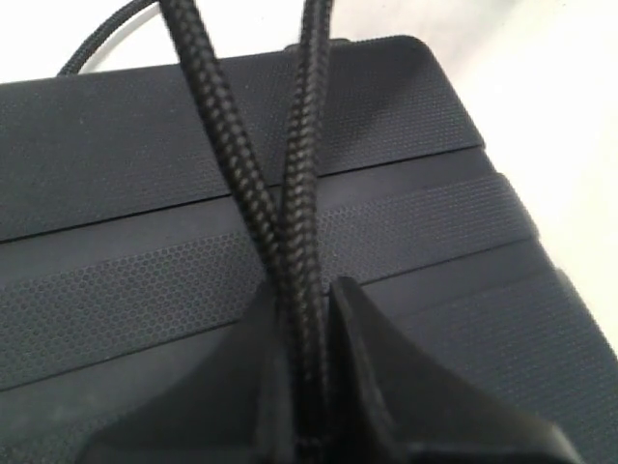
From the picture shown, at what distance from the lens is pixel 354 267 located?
0.144 m

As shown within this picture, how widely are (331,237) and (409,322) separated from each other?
3.4 cm

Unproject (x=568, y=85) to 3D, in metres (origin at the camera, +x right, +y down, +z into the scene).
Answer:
(0.147, -0.070, 0.270)

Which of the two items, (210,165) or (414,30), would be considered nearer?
(210,165)

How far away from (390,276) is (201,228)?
0.196 ft

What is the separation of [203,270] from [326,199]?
0.146 feet

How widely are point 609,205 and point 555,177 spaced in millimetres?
28

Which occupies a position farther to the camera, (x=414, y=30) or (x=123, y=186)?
(x=414, y=30)

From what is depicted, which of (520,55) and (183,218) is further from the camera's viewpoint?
(520,55)

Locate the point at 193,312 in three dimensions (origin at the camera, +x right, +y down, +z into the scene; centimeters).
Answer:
(-3.2, 2.9, 13.5)

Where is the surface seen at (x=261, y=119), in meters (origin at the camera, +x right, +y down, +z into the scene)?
(-0.016, -0.032, 0.165)

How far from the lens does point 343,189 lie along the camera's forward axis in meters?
0.156

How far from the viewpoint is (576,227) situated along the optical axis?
226 millimetres

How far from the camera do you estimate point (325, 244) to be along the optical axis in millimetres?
146

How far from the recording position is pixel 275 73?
0.175 m

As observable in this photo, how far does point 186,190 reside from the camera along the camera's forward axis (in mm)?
151

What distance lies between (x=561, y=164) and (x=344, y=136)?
139 mm

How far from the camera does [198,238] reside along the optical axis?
0.145 meters

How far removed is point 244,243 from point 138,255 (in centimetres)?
3.1

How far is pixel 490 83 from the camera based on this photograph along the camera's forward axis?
0.264 meters

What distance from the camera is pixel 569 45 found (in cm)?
28.6
